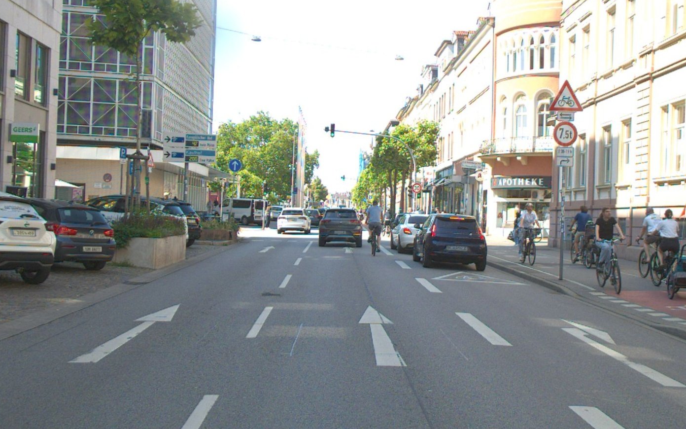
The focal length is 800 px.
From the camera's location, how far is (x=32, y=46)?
113 feet

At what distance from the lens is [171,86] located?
199ft

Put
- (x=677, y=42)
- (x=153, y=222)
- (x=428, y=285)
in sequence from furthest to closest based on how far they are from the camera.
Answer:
(x=677, y=42), (x=153, y=222), (x=428, y=285)

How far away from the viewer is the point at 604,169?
30.8 meters

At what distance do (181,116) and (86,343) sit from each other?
57.7 m

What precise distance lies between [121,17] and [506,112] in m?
34.6

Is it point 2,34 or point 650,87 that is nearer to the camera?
point 650,87

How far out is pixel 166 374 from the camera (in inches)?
291

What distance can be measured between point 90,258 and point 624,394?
12615 mm

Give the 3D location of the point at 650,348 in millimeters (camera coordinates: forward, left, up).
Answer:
(9884, -3846, -1599)

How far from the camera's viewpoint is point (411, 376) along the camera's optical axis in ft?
24.6

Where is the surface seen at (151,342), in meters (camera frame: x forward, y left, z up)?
(9.19, 2.19, -1.40)

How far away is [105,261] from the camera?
56.9 feet

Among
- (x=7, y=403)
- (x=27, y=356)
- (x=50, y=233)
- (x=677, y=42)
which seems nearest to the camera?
(x=7, y=403)

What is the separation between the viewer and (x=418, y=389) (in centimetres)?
689

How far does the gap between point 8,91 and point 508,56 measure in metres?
30.6

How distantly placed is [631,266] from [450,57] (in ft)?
172

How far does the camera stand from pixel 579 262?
2550 cm

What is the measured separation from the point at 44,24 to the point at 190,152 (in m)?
9.76

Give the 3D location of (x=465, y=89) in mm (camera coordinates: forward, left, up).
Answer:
(64749, -10059, 9699)

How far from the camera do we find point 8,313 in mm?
11444
